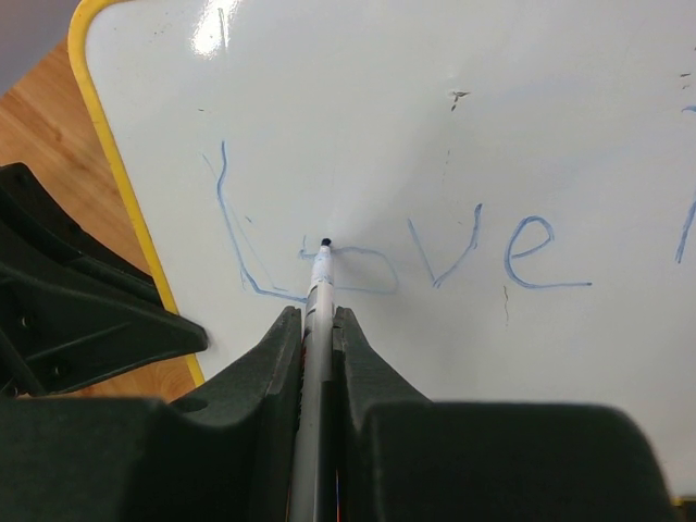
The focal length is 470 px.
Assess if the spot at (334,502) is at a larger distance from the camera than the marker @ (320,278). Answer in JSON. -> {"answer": false}
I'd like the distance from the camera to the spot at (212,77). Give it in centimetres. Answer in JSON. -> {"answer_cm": 16.3}
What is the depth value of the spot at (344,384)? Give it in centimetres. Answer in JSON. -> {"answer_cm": 8.7}
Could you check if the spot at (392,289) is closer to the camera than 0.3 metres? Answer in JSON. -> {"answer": true}
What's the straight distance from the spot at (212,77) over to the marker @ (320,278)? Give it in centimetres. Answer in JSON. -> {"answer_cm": 8.1}
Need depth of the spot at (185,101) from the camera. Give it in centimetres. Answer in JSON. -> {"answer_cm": 16.8}
